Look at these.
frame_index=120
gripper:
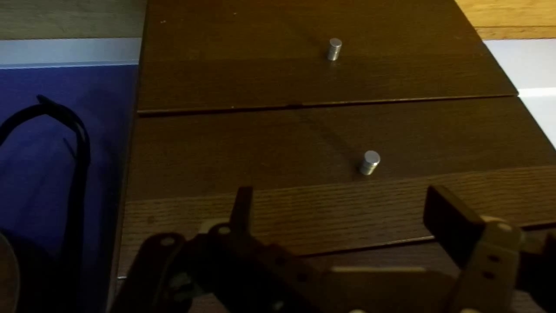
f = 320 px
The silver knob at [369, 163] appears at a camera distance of 0.225 m.
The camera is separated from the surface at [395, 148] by 0.251 m.
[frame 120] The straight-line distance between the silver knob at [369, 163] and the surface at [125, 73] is 0.729 m.
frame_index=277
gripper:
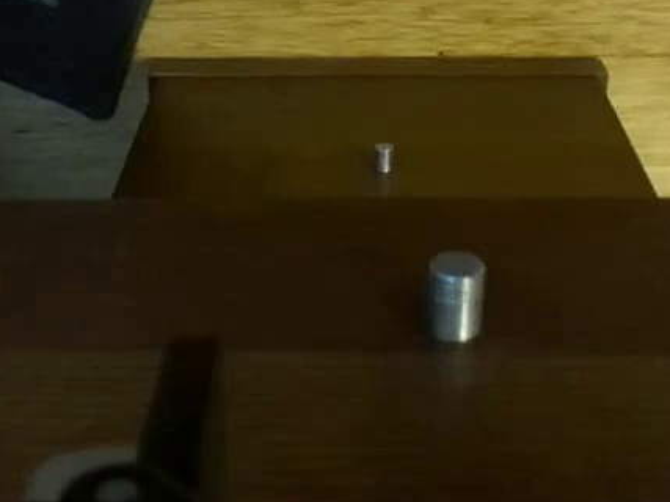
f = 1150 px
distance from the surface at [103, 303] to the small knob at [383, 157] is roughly 0.489 m
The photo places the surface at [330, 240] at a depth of 0.287 m.
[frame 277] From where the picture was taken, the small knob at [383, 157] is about 0.740 m away.
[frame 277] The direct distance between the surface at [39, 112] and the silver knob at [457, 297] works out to 0.760 m.
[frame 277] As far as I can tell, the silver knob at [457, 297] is 0.245 m from the camera.
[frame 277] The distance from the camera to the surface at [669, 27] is 0.862 m.
